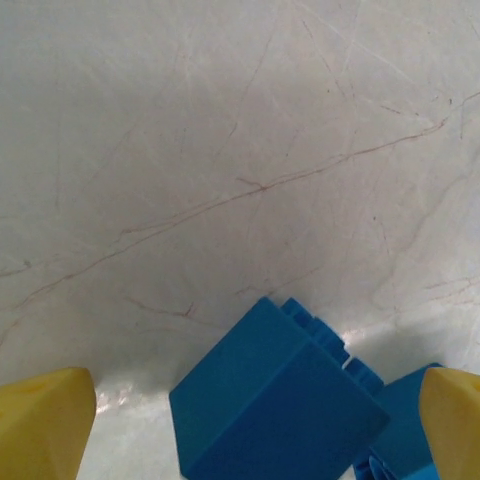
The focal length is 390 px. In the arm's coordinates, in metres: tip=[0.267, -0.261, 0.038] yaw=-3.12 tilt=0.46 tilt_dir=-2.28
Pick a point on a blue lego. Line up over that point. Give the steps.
Blue lego: at (270, 407)
Where the gripper would land: (257, 389)
Error right in the image ≈ -0.001 m
Error up in the image ≈ 0.002 m
Image right, in the arm's axes = (cos(yaw), sin(yaw)) = (cos(-3.12), sin(-3.12)) = (-1.000, -0.022)
Image up, in the arm's axes = (-sin(yaw), cos(yaw)) = (0.022, -1.000)
Move = error right · image right + error up · image up = -0.001 · (-1.000, -0.022) + 0.002 · (0.022, -1.000) = (0.001, -0.002) m
New position = tip + move = (0.267, -0.261) + (0.001, -0.002) = (0.268, -0.263) m
Length of the move = √(0.001² + (-0.002)²) = 0.002 m
Lined up before the move (within 0.02 m)? 0.002 < 0.02, so yes
